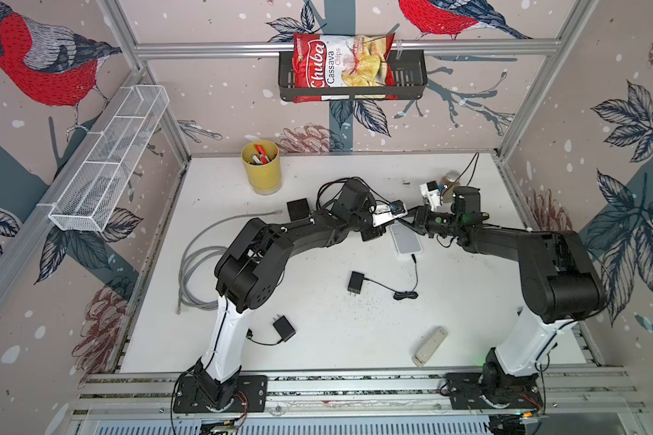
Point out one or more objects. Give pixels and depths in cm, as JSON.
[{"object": "beige power strip", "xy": [435, 338], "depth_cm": 79.0}, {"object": "red cassava chips bag", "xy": [318, 60], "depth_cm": 88.7}, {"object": "yellow pen cup", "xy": [263, 165], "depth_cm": 100.4}]
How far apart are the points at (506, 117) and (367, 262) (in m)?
0.710
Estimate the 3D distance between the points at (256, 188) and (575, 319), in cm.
87.1
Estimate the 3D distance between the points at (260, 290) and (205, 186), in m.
0.701
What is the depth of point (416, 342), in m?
0.816
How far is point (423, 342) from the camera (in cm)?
80.7
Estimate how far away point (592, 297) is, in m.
0.498
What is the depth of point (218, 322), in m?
0.595
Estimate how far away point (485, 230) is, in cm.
70.0
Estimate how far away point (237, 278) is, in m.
0.544
